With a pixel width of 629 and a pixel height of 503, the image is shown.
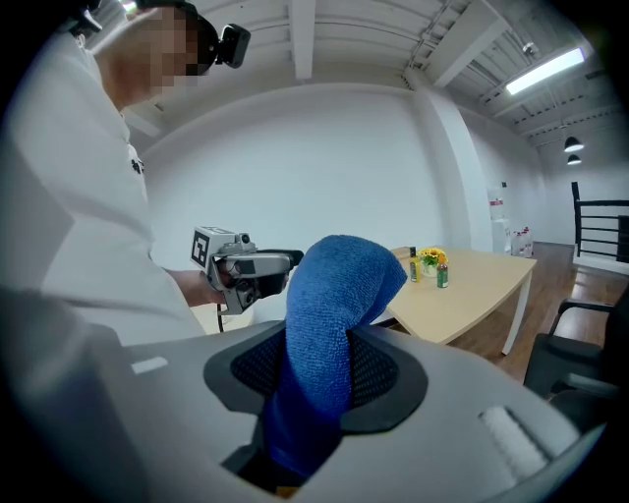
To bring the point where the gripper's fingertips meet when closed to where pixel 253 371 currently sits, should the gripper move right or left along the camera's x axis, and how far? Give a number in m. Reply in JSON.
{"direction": "left", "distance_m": 0.026}

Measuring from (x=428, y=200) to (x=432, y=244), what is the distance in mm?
453

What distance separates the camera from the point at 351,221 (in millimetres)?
1232

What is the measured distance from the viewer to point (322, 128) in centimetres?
113.6

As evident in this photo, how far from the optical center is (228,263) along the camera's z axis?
0.661 ft

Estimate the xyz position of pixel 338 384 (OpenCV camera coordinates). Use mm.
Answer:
(15, 89, 77)

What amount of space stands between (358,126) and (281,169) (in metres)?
0.861

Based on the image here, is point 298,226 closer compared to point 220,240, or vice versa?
point 220,240

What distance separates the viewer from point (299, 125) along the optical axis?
3.670 ft

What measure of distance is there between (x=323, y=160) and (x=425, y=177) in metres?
1.075

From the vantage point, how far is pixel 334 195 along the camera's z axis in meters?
1.201

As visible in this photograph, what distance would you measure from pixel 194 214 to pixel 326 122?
1500 mm

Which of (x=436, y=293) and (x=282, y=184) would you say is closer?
(x=436, y=293)

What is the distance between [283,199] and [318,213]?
0.313 m

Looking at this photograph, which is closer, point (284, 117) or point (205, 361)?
point (205, 361)

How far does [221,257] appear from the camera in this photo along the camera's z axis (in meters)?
0.201

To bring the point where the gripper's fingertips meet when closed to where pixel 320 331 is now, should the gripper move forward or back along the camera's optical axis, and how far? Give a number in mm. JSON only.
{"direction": "back", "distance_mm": 23}

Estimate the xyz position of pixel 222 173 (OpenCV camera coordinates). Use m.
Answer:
(-0.836, -0.678, 1.119)

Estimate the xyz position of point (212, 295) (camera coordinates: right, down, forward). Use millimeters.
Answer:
(-197, 89, 245)

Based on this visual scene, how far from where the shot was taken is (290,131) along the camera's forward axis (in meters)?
1.119

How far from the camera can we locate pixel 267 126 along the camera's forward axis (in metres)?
1.102

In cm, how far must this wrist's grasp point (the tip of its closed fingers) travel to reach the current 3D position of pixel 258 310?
126.3

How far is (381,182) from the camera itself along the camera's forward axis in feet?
4.024

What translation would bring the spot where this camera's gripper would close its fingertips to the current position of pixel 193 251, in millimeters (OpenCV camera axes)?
(-203, -49, 106)

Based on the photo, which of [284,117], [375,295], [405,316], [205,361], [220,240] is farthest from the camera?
[284,117]

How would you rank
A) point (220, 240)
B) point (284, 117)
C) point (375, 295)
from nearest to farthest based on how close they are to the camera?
point (375, 295) → point (220, 240) → point (284, 117)

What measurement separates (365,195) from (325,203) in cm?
36.0
